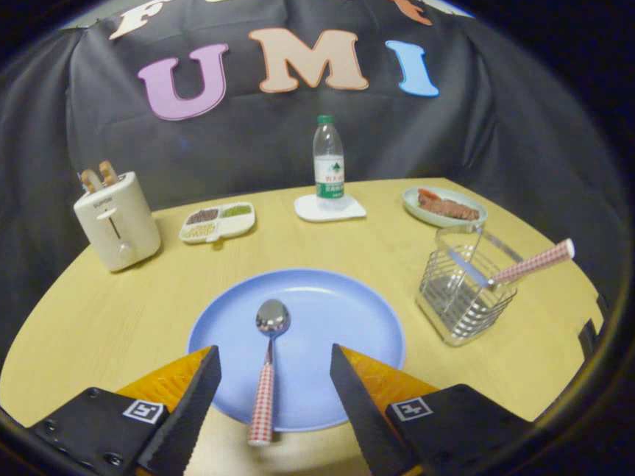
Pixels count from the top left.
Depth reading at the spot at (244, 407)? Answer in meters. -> 0.142
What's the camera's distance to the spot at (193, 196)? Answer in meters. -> 0.683
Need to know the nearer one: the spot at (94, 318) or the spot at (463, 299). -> spot at (463, 299)
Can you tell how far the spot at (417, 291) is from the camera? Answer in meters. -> 0.271
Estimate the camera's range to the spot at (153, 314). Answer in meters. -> 0.246
